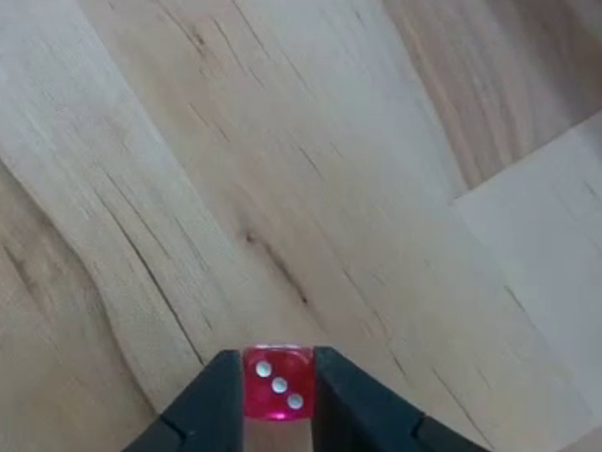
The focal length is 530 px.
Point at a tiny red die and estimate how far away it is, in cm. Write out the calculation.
Position in the image: (276, 364)
Opposite edges: (279, 346), (279, 420)
Span in the image = 420 - 346 = 74 px
Actual span ≈ 1.4 cm
Depth = focal length · actual span / span in the image = 530 · 1.4 / 74 = 10.0 cm
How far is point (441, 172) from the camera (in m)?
0.113
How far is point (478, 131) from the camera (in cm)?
11.2
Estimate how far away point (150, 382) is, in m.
0.116
